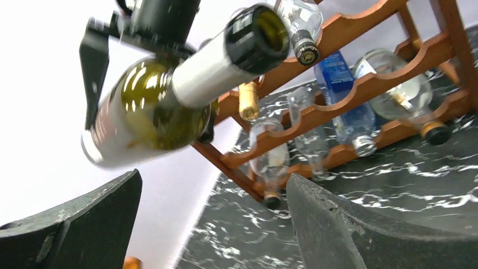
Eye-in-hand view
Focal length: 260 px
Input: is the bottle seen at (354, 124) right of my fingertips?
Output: yes
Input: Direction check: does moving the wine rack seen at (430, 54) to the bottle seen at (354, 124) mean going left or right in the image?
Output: left
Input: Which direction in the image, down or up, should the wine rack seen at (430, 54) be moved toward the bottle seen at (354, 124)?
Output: down
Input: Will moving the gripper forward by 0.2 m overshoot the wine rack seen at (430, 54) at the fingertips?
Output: no
